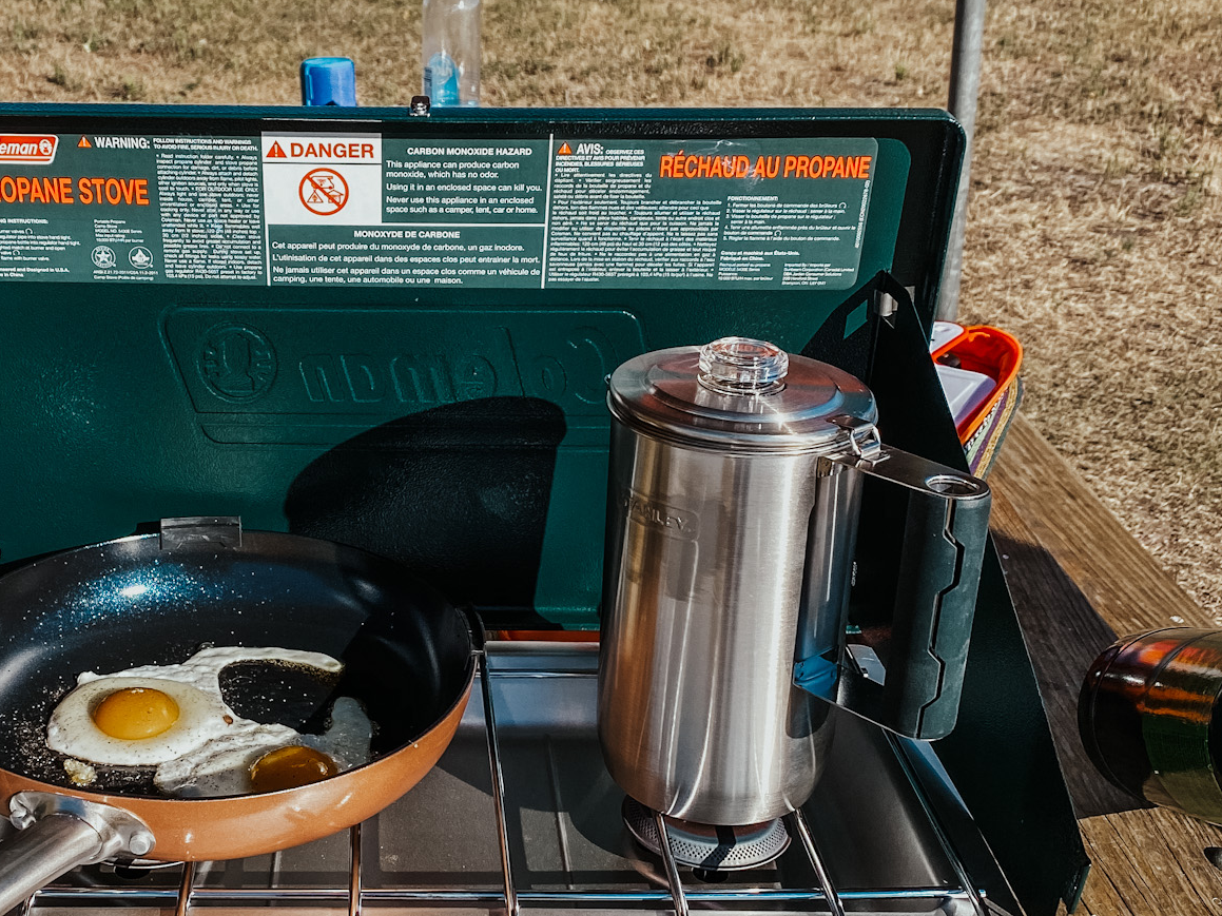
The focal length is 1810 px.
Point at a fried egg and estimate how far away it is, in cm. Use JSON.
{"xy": [169, 715], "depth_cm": 82.6}
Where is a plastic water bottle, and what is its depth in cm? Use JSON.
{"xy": [451, 39], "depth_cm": 135.5}
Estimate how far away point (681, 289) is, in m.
0.88
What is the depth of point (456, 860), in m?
0.76
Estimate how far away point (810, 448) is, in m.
0.66
